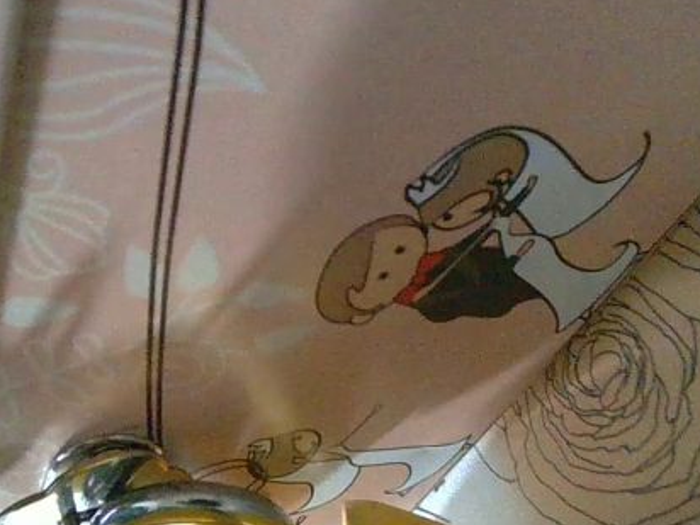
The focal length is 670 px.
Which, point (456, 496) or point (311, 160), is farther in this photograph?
point (456, 496)

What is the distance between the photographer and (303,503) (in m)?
0.095

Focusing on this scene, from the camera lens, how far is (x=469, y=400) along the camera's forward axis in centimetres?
9.0

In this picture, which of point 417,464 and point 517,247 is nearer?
point 517,247

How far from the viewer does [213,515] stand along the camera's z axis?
7.0 cm

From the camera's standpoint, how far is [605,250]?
0.251 ft

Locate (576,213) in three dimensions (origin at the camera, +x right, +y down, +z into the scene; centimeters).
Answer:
(2.3, -0.5, 7.0)

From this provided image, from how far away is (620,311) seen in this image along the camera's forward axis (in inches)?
3.30

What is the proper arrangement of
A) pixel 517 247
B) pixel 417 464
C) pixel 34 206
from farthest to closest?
pixel 417 464 > pixel 517 247 > pixel 34 206

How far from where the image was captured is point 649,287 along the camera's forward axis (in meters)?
0.081

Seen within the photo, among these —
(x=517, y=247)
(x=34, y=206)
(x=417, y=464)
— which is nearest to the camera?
(x=34, y=206)

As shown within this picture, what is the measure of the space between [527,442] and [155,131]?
0.069 meters

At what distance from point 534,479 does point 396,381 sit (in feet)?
0.089

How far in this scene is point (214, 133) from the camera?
50 mm

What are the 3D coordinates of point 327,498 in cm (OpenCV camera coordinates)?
(-0.3, 3.5, 9.7)

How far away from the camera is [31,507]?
70 mm

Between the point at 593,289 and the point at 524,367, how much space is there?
0.014 m

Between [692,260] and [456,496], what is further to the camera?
[456,496]

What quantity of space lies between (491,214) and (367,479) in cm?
5.0

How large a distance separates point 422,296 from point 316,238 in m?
0.016

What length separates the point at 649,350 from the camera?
0.080 m

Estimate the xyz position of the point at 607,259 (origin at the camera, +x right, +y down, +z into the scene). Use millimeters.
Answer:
(29, 0, 78)
